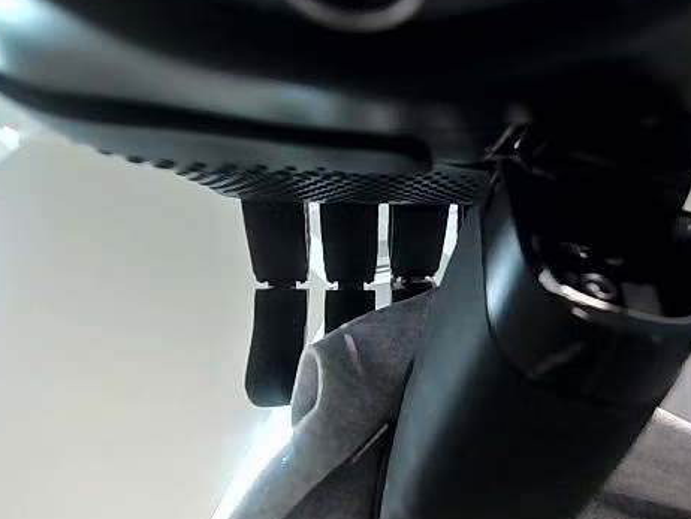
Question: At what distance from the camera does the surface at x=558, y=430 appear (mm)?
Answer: about 58 mm

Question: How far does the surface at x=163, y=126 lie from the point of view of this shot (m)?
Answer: about 0.065 m

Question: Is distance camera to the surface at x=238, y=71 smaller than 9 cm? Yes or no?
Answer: yes

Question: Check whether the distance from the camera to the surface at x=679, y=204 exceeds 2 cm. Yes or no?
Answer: yes

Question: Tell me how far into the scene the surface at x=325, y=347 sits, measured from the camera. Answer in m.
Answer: about 0.092 m

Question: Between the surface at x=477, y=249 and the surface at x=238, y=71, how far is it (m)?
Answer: about 0.038 m

